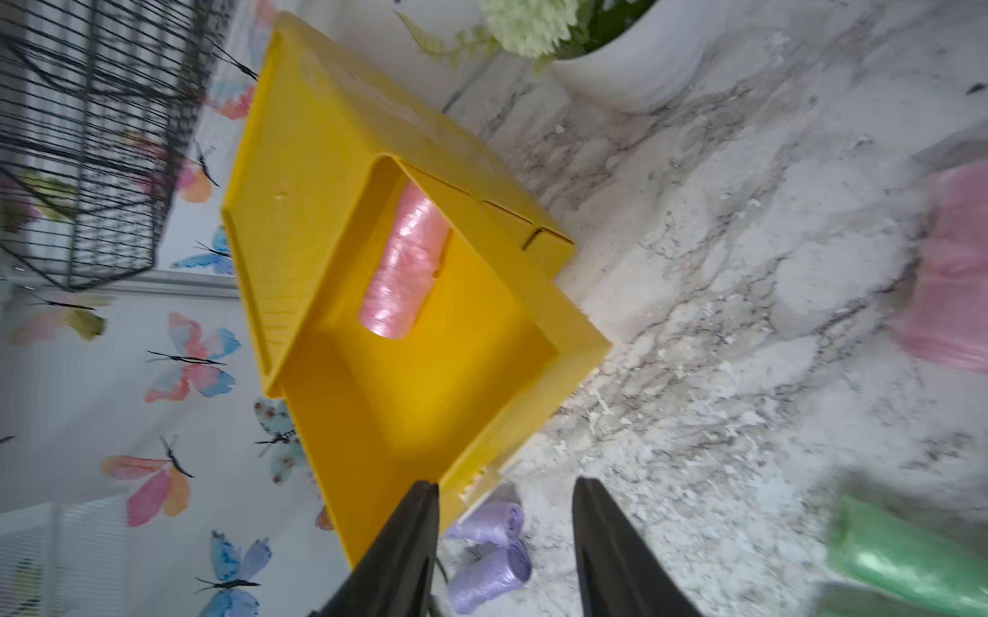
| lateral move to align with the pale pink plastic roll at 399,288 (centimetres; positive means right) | -6 |
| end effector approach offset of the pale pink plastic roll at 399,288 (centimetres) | 14 |
